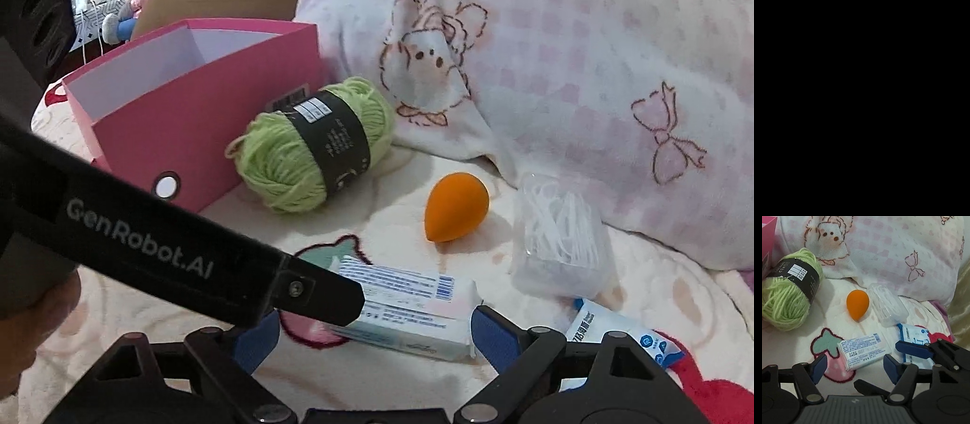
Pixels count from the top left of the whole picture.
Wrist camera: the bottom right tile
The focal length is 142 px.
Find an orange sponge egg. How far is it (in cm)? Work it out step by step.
Position in the image: (858, 305)
Edges: (849, 313), (865, 292)
Span in the image = √((865 − 849)² + (313 − 292)²) = 26 px
True span ≈ 4.2 cm
Distance = focal length × true span ÷ span in the image = 142 × 4.2 ÷ 26 = 22.9 cm
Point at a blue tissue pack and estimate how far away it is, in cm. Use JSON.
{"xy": [913, 335], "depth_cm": 24.4}
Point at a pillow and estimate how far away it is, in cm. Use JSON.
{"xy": [891, 244], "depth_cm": 23.6}
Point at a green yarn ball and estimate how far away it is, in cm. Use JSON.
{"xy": [786, 301], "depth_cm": 12.4}
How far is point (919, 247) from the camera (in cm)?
25.5
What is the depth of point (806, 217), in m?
0.166
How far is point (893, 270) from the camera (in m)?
0.260
